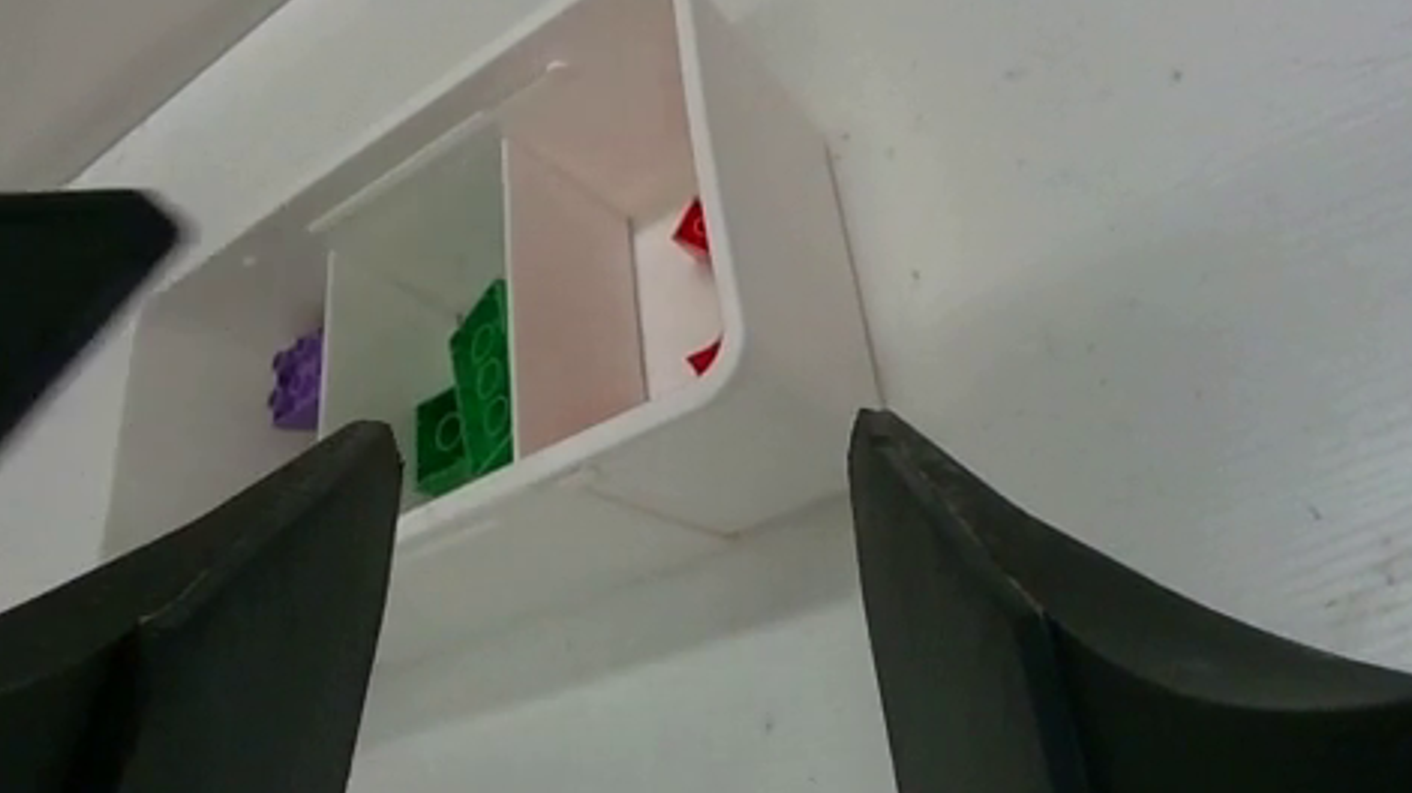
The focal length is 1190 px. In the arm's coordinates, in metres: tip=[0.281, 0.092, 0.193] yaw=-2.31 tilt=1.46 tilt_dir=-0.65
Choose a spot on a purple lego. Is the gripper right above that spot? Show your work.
Purple lego: pixel (292, 367)
Spot straight below the gripper: (1136, 687)
Offset right in the picture ≈ -0.270 m
Offset up in the picture ≈ 0.149 m
Picture right, in the arm's axes = (cos(yaw), sin(yaw)) = (cos(-2.31), sin(-2.31)) = (-0.674, -0.739)
Picture up, in the arm's axes = (-sin(yaw), cos(yaw)) = (0.739, -0.674)
Move = offset right · picture right + offset up · picture up = -0.270 · (-0.674, -0.739) + 0.149 · (0.739, -0.674) = (0.292, 0.099) m
New position = tip + move = (0.281, 0.092) + (0.292, 0.099) = (0.573, 0.191) m
Length of the move = √(0.292² + 0.099²) = 0.308 m
Lined up (within 0.02 m)? 0.308 ≥ 0.02, so no
